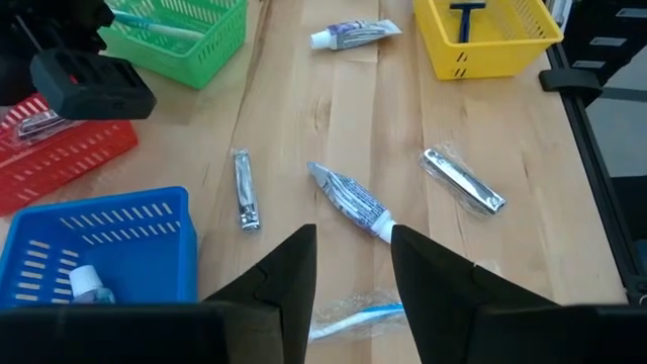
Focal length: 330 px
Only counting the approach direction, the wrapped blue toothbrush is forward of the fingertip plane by 3.8 in.
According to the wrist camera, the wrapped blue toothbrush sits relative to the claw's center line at 4.5 in down.
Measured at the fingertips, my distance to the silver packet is 8.1 in.
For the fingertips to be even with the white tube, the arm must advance 5.9 in.
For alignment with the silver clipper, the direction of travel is left.
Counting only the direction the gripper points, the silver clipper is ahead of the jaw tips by 6.4 in.
